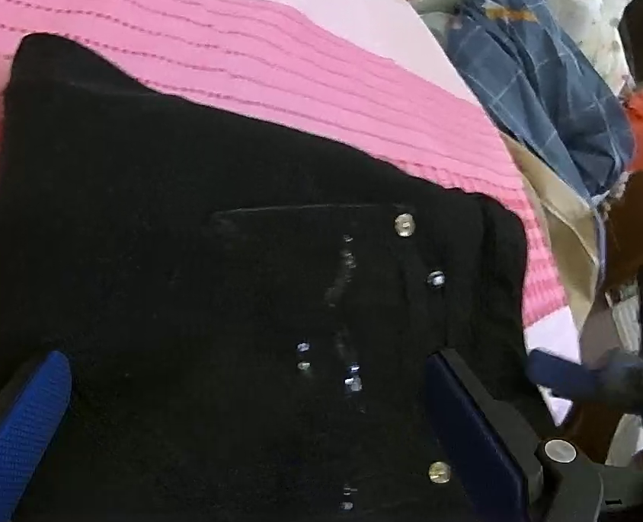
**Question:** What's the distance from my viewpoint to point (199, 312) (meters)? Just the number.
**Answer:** 0.141

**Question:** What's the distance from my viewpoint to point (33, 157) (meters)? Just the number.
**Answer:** 0.119

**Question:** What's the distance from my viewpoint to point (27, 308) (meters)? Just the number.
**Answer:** 0.111

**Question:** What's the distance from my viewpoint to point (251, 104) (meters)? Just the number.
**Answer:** 0.245

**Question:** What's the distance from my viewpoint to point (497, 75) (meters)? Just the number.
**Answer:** 0.770

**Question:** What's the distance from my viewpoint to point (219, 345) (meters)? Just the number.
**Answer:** 0.142

